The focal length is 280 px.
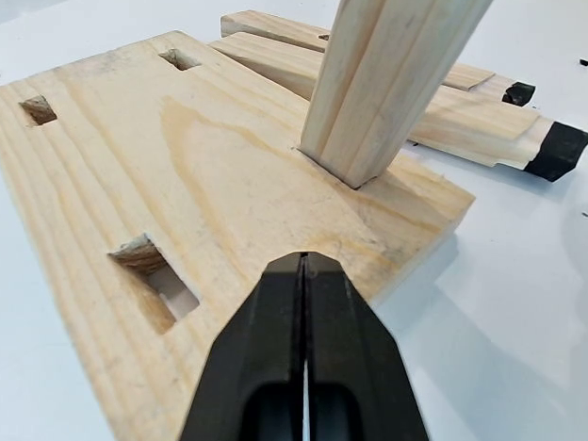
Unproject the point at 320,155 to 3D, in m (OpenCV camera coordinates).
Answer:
(0.011, -0.028, 0.123)

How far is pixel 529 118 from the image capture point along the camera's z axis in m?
0.154

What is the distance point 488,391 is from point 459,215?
0.062 metres

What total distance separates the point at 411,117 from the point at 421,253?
1.89 inches

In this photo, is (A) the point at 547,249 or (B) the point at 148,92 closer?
(A) the point at 547,249

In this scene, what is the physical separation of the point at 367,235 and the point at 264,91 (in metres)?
0.104

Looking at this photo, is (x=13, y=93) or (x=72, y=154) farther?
(x=13, y=93)

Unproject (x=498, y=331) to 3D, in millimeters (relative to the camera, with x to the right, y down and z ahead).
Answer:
(77, 42, 103)

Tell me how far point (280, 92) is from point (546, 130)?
141 millimetres

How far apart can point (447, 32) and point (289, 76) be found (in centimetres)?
13.1

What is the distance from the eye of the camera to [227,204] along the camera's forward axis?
113 mm

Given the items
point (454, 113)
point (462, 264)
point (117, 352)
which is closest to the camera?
point (117, 352)

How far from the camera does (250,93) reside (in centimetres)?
16.0

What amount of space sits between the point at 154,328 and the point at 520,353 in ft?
0.413

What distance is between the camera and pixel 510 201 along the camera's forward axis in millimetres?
146

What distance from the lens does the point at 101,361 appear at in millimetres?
81

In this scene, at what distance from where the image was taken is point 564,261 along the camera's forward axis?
12.4cm

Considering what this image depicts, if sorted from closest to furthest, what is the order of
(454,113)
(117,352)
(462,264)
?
1. (117,352)
2. (462,264)
3. (454,113)

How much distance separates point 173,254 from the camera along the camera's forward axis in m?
0.101

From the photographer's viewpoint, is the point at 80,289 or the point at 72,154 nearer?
the point at 80,289

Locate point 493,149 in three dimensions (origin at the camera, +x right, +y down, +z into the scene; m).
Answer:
(0.105, -0.037, 0.152)

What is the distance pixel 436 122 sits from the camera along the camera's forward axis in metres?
0.164

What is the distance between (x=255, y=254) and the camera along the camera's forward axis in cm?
10.0
